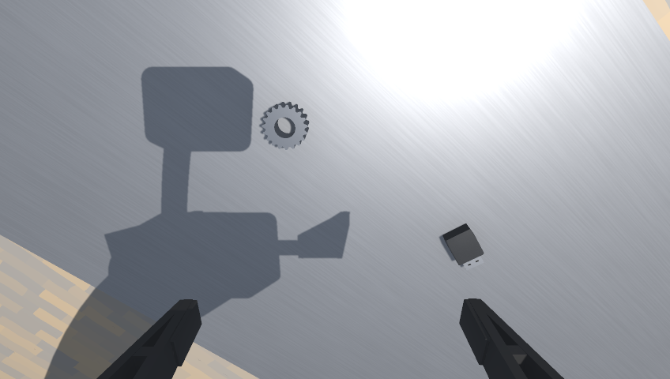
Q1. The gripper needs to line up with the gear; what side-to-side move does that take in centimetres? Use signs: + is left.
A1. 3.2

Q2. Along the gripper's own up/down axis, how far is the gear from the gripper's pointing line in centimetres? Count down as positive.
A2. -3.7

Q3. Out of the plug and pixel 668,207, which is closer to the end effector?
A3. plug

